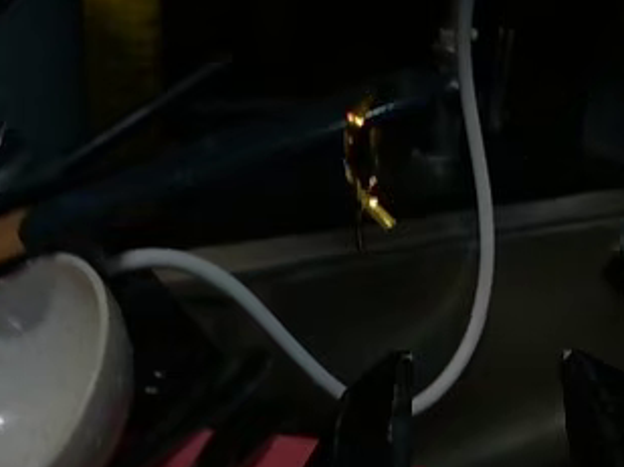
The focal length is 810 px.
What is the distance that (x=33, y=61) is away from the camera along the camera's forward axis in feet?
1.143

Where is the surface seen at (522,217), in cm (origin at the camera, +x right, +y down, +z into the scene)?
(16.8, -1.2, 63.0)

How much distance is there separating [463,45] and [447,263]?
6.24 inches

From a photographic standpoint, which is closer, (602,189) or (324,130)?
(324,130)

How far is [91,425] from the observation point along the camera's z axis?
195 millimetres

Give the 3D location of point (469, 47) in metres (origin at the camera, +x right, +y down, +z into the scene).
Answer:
(0.109, -0.127, 0.550)

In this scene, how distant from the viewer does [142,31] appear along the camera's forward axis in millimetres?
509

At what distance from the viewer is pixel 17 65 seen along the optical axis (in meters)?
0.344

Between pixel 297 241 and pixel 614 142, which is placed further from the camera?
pixel 614 142

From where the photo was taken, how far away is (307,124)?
21.7 cm

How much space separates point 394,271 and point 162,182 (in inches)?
14.06

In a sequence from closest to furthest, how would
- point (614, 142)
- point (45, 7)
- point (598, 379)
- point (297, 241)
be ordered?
point (598, 379), point (45, 7), point (297, 241), point (614, 142)

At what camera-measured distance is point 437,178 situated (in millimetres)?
640

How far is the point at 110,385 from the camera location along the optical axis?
0.202 meters

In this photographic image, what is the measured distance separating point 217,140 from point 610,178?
0.550m

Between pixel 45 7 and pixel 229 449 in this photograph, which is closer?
pixel 229 449

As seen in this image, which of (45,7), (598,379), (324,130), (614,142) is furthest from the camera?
(614,142)

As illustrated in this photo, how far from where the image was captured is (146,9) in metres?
0.506

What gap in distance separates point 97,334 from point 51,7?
0.620 ft

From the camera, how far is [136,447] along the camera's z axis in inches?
9.17

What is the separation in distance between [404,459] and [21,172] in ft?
0.806

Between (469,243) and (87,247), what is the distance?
41.1 cm

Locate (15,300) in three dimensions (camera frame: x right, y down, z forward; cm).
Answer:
(-8.1, 1.9, 23.3)
